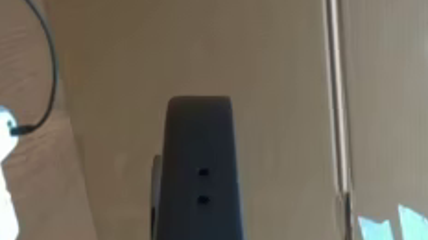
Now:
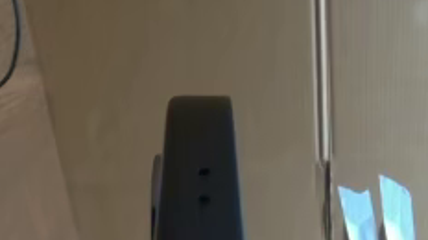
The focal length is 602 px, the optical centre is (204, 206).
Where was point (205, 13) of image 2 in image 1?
[225, 56]
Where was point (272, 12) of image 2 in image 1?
[288, 52]
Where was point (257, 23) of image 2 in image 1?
[274, 63]
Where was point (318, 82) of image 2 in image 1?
[334, 117]
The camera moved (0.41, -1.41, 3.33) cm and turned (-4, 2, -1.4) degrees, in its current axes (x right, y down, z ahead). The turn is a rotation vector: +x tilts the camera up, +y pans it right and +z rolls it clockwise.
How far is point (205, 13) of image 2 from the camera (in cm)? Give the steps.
Same point in image 1: (225, 56)
Lens distortion: small
With the camera's turn undone = (225, 56) rotated by (4, -2, 1.4) degrees = (208, 11)
Parallax in x = 208 - 205 = 3 px, too small to triangulate
Depth by eye ≈ 90.9 cm
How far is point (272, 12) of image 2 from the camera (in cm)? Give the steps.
Same point in image 1: (288, 52)
Lens distortion: small
With the camera's turn undone = (288, 52) rotated by (4, -2, 1.4) degrees = (272, 9)
Parallax in y = 9 - 12 = -3 px, too small to triangulate
Depth by eye ≈ 90.6 cm
